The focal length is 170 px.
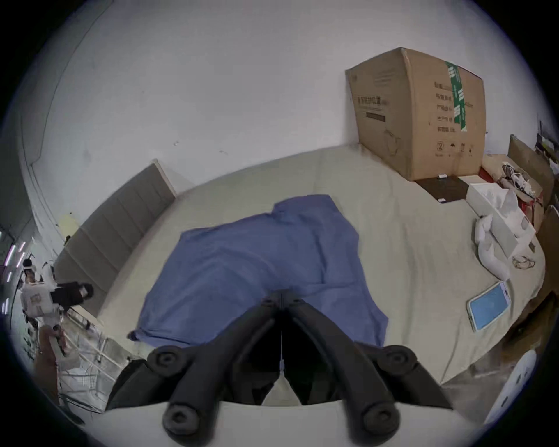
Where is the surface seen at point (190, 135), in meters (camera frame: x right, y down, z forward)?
(-0.634, -0.630, 0.960)

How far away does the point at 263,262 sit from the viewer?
0.413 m

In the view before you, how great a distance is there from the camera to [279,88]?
778mm

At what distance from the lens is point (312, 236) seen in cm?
42.3

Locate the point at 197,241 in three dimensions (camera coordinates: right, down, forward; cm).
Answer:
(-31.2, 6.8, 58.1)

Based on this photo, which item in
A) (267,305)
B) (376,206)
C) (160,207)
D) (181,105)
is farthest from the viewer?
(160,207)

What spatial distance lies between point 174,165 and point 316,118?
1.123 m

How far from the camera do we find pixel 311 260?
1.222 feet

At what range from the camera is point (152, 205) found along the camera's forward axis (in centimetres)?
98.2

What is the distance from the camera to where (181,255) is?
55.0cm

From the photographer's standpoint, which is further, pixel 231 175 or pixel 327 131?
pixel 231 175

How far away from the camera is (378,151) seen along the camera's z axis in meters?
0.709

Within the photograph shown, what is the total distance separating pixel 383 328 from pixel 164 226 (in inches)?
42.08

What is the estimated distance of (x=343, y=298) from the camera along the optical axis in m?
0.277

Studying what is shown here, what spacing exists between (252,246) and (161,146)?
1.208m

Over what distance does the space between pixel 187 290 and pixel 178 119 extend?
44.86 inches

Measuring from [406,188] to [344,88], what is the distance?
2.498 ft

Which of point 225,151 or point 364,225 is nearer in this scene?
point 364,225

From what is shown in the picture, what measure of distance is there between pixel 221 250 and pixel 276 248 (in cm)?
19.0

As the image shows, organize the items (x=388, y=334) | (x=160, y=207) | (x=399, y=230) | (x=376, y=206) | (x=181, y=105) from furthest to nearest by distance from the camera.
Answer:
(x=160, y=207) → (x=181, y=105) → (x=376, y=206) → (x=399, y=230) → (x=388, y=334)

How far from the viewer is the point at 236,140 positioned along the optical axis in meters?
1.001

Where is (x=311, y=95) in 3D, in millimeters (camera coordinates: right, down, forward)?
(196, -781, 797)
